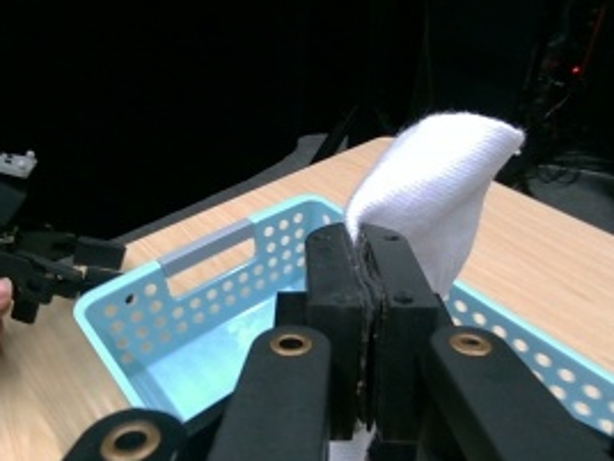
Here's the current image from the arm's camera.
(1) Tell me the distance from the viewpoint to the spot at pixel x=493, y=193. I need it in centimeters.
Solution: Around 58.3 cm.
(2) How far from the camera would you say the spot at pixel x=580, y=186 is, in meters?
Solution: The spot at pixel x=580, y=186 sits about 1.751 m away.
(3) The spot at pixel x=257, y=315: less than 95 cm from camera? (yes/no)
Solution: Yes.
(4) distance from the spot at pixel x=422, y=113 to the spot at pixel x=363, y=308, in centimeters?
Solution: approx 163.8 cm
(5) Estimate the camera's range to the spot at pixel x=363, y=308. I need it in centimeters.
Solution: Roughly 7.9 cm from the viewpoint.
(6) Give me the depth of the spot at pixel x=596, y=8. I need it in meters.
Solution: Estimated at 1.711 m.
